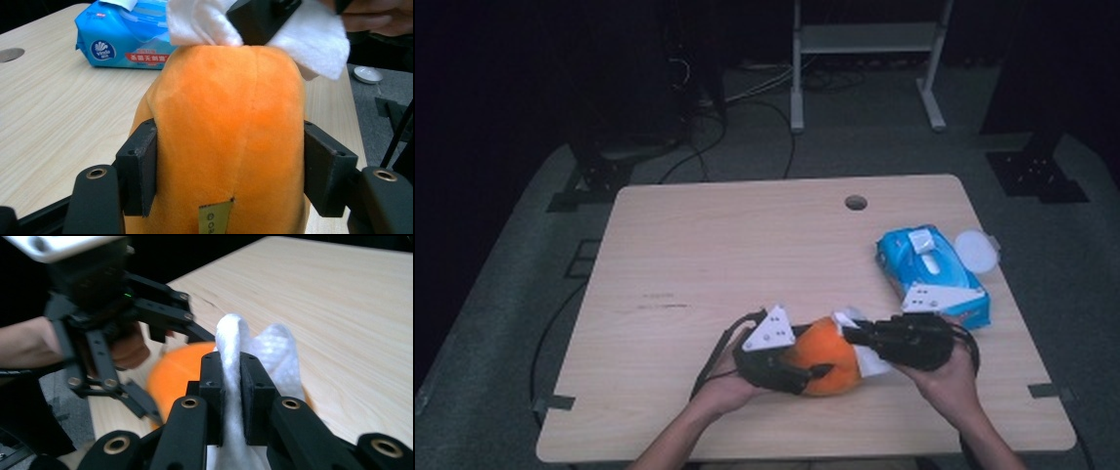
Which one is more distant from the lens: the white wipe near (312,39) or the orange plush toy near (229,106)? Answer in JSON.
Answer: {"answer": "white wipe"}
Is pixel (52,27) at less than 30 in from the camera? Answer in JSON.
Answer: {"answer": true}
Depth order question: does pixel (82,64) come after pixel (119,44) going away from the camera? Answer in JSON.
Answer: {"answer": true}
